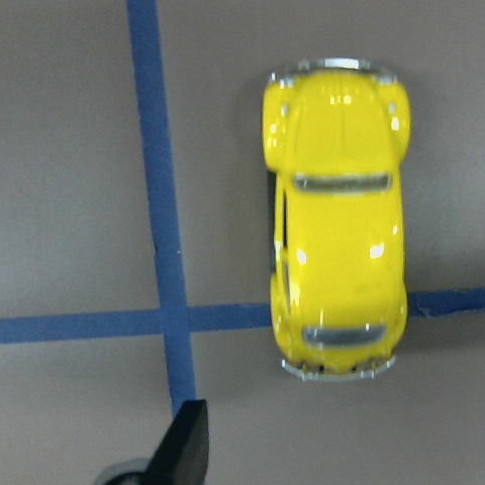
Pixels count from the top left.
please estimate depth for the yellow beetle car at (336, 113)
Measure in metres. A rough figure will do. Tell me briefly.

About 0.13 m.

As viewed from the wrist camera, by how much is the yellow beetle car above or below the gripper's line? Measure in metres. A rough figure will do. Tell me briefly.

Move 0.10 m up.

